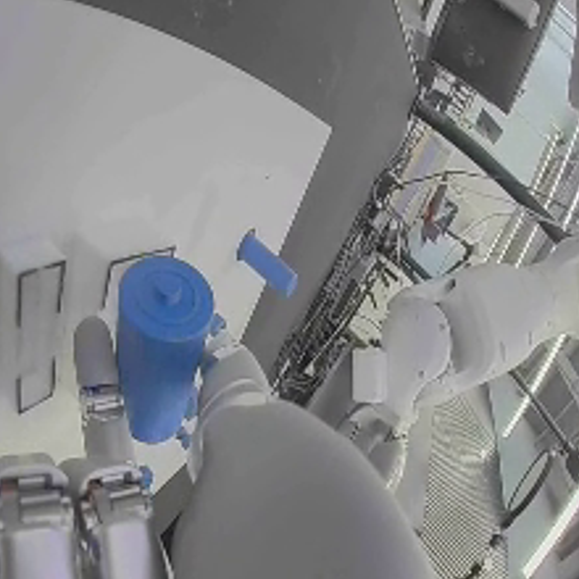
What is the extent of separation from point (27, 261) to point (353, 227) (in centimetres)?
65.4

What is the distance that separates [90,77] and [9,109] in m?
0.029

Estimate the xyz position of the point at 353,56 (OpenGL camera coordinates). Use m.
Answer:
(0.061, 0.160, -0.297)

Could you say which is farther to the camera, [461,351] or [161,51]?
[461,351]

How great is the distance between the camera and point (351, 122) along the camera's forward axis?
0.372m

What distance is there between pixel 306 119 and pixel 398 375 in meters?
0.220

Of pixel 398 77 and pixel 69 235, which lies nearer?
pixel 69 235

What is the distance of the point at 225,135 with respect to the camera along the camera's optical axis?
181 millimetres

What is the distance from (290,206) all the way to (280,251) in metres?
0.051

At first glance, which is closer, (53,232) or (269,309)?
(53,232)

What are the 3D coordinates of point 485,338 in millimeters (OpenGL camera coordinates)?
(224, -31, -386)

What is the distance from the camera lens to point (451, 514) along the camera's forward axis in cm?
199.5

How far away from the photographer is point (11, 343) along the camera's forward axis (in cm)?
9.7

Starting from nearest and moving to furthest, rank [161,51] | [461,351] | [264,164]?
[161,51]
[264,164]
[461,351]

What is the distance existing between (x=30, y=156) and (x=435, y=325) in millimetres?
362

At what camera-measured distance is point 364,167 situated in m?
0.521

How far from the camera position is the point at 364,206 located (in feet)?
2.265

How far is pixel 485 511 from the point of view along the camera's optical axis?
2.208 m

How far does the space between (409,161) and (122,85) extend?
803 mm

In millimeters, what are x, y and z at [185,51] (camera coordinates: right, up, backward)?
(-36, 79, -133)

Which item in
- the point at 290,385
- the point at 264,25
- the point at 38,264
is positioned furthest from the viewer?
the point at 290,385

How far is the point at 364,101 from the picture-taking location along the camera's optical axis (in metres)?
0.380

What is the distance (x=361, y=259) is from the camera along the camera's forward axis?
81.5cm
